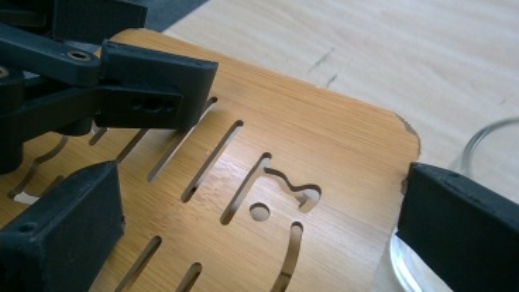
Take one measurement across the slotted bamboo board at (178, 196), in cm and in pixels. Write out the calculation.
Real size: about 9.9 cm
Opposite edges: (56, 156), (376, 263)
Apparent size = sqrt((376 - 56)^2 + (263 - 156)^2) = 337 px
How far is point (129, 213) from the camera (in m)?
0.089
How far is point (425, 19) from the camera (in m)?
0.301
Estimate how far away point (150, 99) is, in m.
0.083
